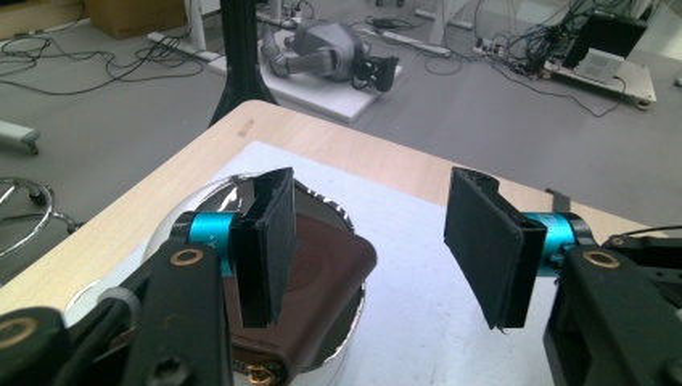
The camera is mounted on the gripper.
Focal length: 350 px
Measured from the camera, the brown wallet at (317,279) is 0.18 m away.
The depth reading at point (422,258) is 0.33 m.
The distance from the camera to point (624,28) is 2.07 m.
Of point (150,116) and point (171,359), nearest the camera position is point (171,359).
